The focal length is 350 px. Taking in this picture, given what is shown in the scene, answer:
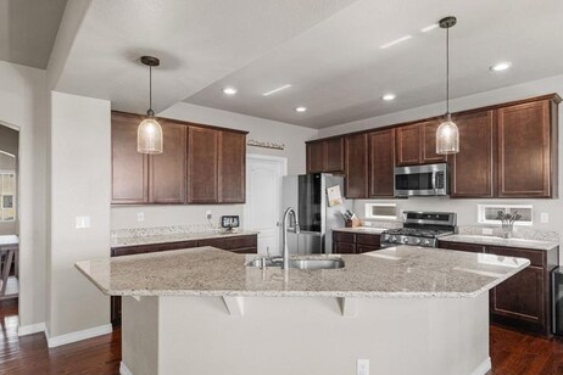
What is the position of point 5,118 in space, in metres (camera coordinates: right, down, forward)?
(-2.59, -0.64, 3.60)

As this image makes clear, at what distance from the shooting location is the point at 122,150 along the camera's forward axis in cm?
407

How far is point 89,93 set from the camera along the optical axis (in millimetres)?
3468

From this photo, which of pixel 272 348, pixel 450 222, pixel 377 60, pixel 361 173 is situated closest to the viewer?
pixel 272 348

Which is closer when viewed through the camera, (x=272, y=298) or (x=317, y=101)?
(x=272, y=298)

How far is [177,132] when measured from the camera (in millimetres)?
4457

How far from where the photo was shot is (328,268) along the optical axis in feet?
7.43

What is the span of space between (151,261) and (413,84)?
3.26 m

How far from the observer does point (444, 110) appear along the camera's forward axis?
182 inches

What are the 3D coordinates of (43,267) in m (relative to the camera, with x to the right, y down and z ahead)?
(-2.37, 0.81, 3.72)

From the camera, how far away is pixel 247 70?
3664 mm

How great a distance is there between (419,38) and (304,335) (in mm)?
2410

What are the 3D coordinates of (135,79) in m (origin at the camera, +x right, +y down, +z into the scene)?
(-1.17, -0.88, 3.03)

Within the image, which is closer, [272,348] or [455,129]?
[272,348]

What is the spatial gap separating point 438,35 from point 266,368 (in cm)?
272

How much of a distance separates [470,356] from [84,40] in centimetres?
327

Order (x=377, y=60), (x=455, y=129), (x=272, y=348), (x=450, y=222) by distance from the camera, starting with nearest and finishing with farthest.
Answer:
(x=272, y=348) → (x=455, y=129) → (x=377, y=60) → (x=450, y=222)

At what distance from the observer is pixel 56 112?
3.46 meters

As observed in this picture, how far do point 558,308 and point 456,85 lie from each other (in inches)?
101

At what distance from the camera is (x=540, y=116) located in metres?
3.40

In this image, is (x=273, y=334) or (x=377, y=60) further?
(x=377, y=60)

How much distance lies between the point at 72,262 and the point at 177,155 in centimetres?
162

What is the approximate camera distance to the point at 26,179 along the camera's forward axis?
12.1 ft
